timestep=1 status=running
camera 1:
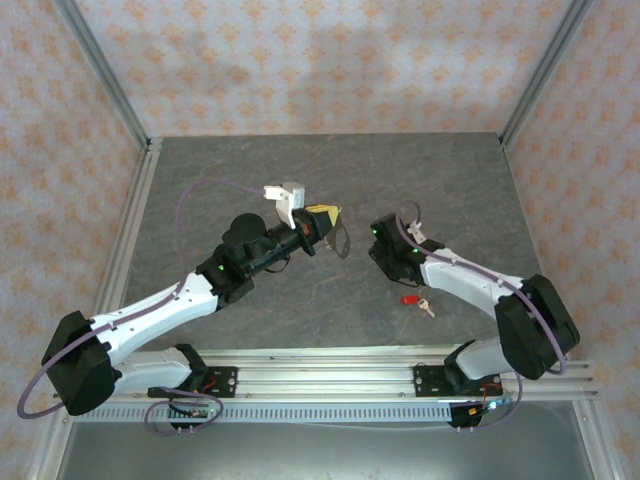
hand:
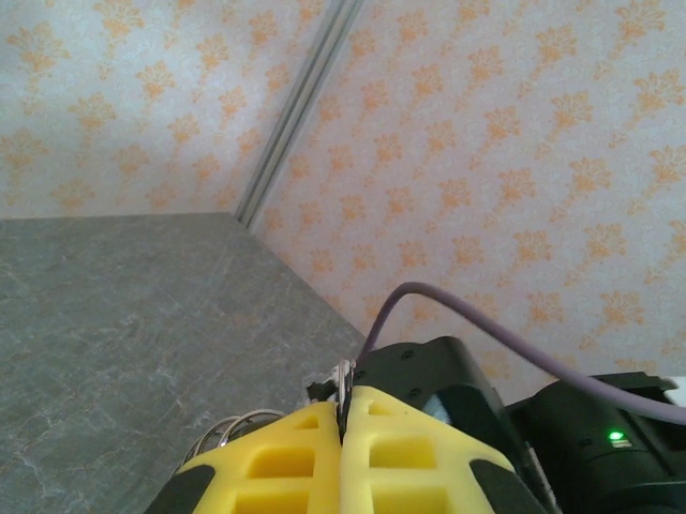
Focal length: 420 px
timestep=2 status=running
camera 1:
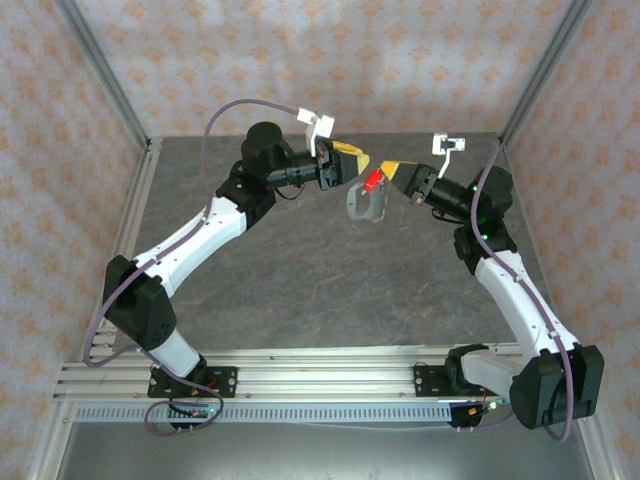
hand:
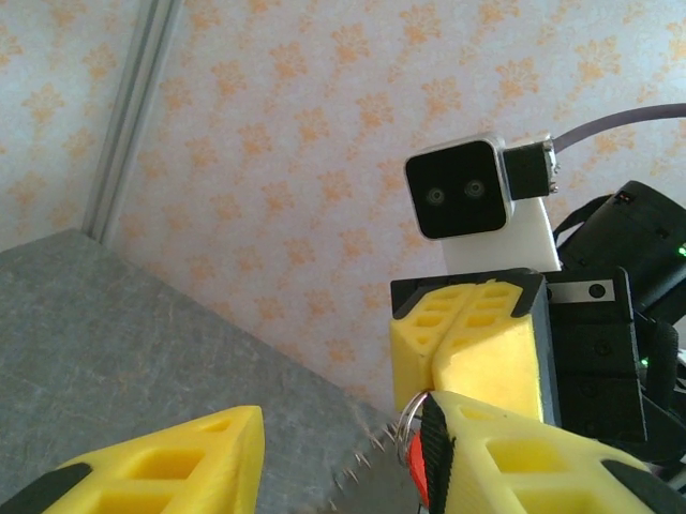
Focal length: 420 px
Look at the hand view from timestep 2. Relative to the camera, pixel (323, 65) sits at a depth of 23 inches.
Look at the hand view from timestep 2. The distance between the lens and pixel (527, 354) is 5 inches.
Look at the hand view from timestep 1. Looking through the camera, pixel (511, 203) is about 25 inches away.
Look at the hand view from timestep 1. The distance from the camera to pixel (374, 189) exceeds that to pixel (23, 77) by 11 inches.
